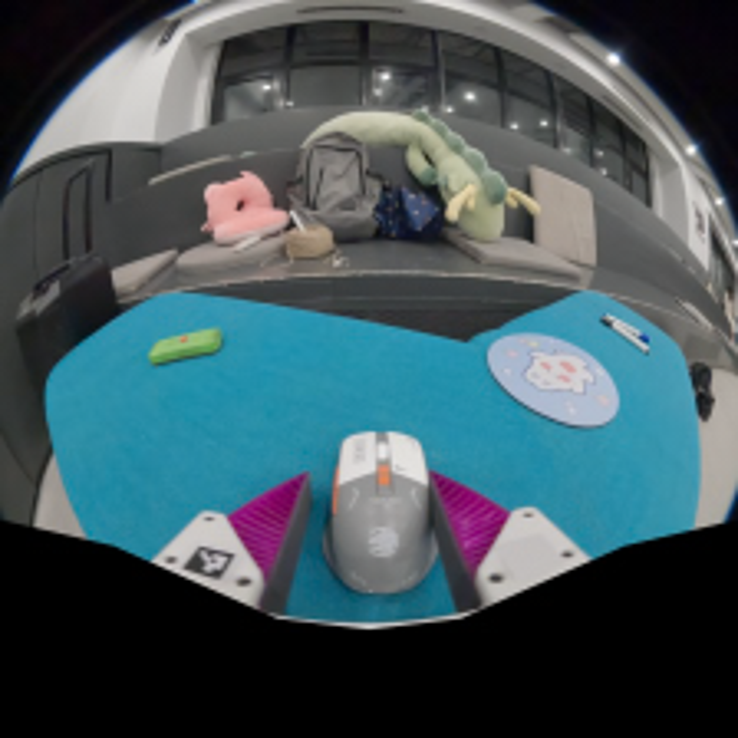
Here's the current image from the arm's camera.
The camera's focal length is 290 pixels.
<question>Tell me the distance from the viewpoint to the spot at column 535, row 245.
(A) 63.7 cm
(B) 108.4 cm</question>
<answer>(B) 108.4 cm</answer>
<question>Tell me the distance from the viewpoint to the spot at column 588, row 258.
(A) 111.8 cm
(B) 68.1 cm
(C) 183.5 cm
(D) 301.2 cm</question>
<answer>(A) 111.8 cm</answer>
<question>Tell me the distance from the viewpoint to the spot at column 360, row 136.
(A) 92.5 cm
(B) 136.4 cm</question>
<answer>(A) 92.5 cm</answer>
